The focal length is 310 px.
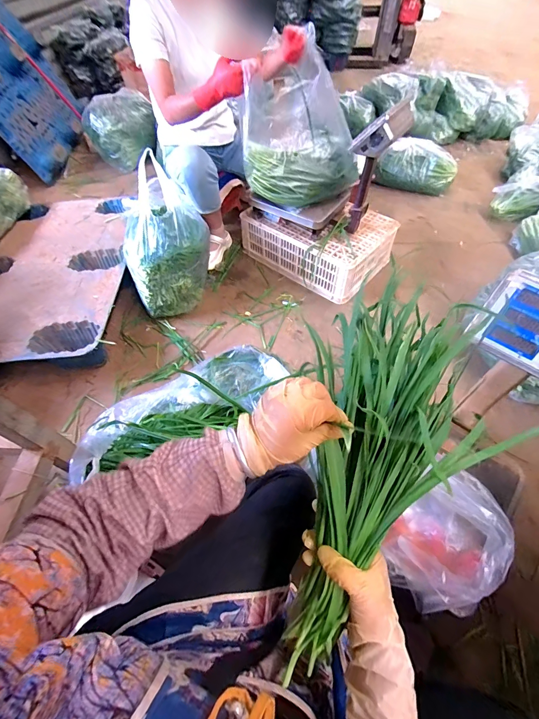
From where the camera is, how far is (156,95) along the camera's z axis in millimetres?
1098

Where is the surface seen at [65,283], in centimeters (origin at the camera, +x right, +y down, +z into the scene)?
(-77.8, -29.2, 119.7)

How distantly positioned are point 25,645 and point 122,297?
1235mm

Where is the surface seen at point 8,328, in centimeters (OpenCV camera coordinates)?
(-86.5, -10.3, 103.8)

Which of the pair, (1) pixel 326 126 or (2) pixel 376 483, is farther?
(1) pixel 326 126

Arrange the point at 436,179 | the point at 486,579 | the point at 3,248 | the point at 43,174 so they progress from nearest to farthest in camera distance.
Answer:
the point at 486,579 → the point at 3,248 → the point at 436,179 → the point at 43,174

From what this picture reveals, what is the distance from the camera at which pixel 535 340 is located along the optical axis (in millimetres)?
553

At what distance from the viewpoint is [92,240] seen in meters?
1.357

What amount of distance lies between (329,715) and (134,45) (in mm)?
1680

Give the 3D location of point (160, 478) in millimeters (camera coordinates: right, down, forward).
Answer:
(-107, 117, 308)

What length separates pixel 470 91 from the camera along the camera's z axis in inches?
75.43

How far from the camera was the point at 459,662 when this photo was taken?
2.121ft

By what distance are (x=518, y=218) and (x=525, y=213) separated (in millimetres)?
31

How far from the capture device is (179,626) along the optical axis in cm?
38.0

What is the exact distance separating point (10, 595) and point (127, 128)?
2.270 meters

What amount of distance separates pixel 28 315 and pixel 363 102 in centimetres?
209.5

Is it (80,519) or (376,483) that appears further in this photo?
(376,483)

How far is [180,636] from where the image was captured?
375 millimetres

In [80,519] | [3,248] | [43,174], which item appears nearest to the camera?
[80,519]

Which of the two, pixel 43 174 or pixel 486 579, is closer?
pixel 486 579

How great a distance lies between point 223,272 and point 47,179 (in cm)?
136.3

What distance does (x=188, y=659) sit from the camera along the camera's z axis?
0.344 metres

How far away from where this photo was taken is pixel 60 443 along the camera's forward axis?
2.504 ft
